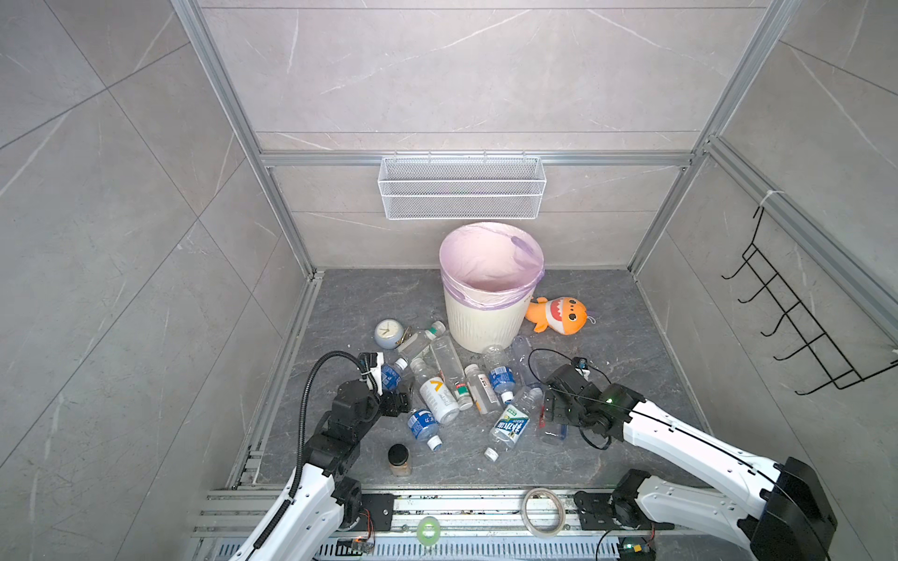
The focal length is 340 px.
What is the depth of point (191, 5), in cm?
67.6
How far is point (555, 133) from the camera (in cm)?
89.6
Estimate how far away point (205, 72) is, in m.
0.753
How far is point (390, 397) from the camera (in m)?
0.715
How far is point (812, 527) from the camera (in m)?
0.426
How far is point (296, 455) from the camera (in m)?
0.548
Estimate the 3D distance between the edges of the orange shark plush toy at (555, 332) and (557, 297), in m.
0.106
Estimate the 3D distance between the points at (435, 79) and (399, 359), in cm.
70.5
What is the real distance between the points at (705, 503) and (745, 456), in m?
0.138
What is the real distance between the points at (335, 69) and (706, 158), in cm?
97.1
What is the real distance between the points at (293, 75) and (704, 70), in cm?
94.8
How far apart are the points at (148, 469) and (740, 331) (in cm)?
130.5
